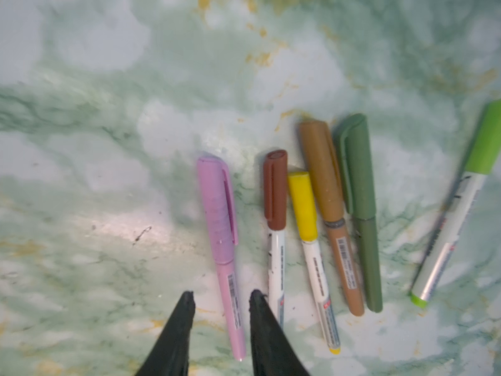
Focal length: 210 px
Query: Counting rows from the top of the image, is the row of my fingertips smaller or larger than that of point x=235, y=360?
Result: The row number is smaller for the fingertips.
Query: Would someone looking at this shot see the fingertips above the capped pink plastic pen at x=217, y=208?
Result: No.
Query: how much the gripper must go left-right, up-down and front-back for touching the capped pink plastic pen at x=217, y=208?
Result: Move the gripper 0.0 cm left, 2.6 cm up and 3.3 cm forward.
